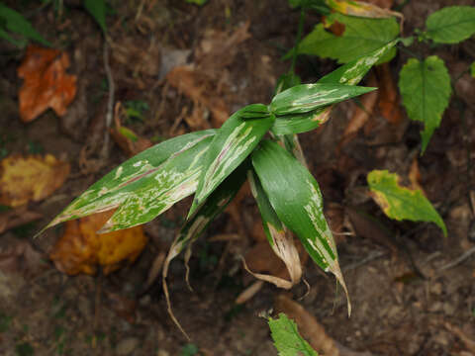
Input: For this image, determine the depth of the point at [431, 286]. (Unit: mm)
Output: That's 383 millimeters.
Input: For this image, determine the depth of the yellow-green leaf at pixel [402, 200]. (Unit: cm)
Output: Roughly 36.2 centimeters from the viewpoint.
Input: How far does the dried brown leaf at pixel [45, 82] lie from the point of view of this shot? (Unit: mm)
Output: 441 millimeters or so.
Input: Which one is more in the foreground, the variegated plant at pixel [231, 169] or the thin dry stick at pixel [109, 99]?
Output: The variegated plant, by the look of it.
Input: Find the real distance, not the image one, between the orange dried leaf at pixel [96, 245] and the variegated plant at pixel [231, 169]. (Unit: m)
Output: Around 0.164 meters, point to point.
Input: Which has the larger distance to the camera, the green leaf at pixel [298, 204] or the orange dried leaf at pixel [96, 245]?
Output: The farther one is the orange dried leaf.
